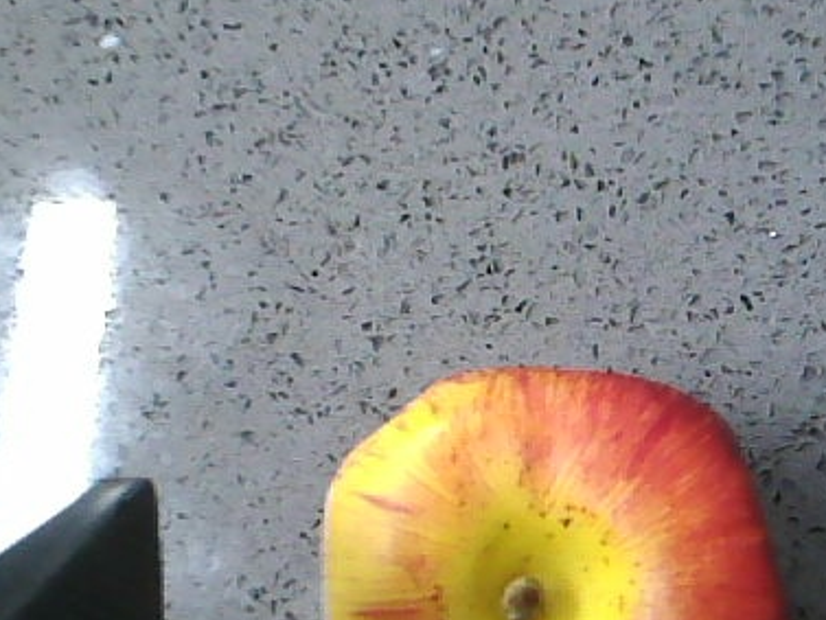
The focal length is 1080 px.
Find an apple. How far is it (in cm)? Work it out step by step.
Position in the image: (555, 601)
Opposite edges: (327, 607), (785, 607)
Size in the image = 785 - 327 = 458 px
Real size ≈ 5.5 cm
Depth = focal length * real size / size in the image = 1080 * 5.5 / 458 = 13.0 cm
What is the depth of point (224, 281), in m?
0.205
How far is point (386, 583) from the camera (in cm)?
12.9
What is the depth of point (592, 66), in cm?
20.8
